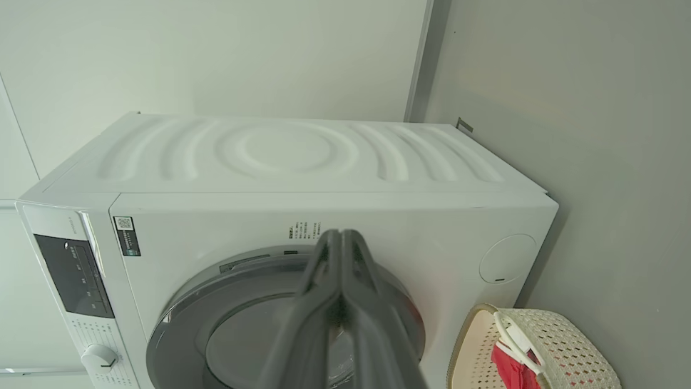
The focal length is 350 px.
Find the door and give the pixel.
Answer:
(228,337)

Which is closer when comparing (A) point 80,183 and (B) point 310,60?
(A) point 80,183

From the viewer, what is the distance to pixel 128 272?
45.5 cm

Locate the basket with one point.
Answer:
(585,373)

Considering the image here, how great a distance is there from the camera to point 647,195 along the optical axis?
1.370 feet

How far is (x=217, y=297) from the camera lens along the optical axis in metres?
0.492

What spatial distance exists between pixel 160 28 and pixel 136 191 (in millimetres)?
577

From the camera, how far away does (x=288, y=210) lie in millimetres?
461

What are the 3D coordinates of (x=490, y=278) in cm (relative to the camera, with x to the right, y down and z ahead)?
(23.5, 13.6, 56.6)

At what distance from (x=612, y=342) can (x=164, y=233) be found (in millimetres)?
606

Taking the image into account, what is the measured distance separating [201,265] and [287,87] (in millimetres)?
625

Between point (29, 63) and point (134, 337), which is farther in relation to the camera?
point (29, 63)

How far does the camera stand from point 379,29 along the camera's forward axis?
0.946 meters

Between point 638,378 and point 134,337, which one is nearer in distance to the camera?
point 638,378

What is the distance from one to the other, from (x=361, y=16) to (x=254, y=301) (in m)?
0.750

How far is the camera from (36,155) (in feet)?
3.015

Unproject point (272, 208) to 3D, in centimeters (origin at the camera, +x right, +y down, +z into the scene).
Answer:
(-9.9, 1.8, 46.3)

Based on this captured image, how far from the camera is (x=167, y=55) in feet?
2.885

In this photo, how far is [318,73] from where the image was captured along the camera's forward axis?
38.43 inches
